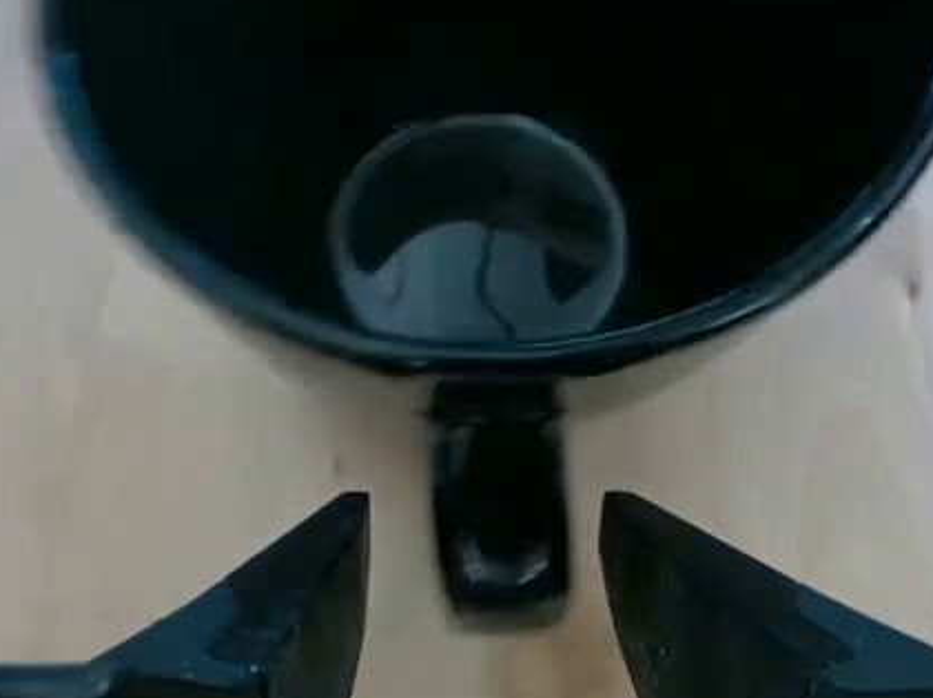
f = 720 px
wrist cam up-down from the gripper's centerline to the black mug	44 millimetres up
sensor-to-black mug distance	166 millimetres
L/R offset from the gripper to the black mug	8 millimetres to the right
